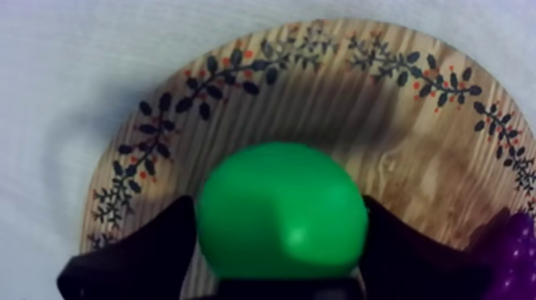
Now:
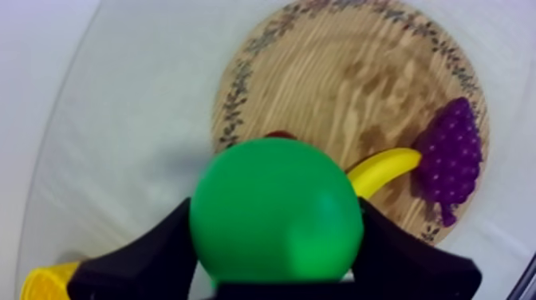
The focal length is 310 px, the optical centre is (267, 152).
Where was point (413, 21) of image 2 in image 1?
[437, 74]
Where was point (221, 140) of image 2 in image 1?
out of view
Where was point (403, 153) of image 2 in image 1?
out of view
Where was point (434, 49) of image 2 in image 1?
[477, 127]
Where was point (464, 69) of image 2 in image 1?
[523, 150]
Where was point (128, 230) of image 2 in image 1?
out of view
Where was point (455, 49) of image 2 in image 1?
[511, 114]
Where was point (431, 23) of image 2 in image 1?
[470, 70]
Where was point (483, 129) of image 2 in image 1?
out of view
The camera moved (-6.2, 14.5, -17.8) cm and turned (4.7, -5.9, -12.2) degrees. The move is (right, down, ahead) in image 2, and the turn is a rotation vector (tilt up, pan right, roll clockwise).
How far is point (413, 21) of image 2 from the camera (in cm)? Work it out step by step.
Same point in image 1: (437, 74)
Lens distortion: too large to triangulate
Estimated depth ~ 31.1 cm
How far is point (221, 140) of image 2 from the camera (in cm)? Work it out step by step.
Same point in image 1: out of view, so can't triangulate
Estimated depth ~ 33.9 cm
